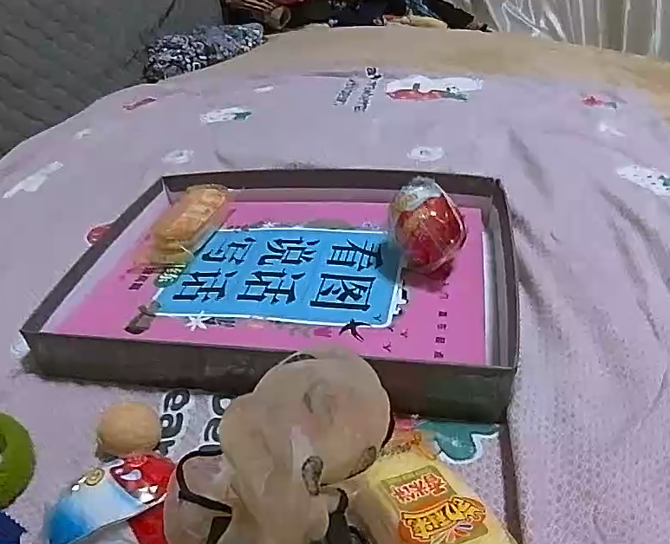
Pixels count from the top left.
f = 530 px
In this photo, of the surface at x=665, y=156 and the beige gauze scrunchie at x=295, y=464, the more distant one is the surface at x=665, y=156.
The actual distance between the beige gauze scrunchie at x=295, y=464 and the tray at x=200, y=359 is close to 7.6 in.
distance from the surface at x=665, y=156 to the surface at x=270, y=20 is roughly 55.2 in
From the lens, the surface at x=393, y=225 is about 14.0 in away.
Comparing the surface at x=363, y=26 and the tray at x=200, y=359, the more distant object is the surface at x=363, y=26.
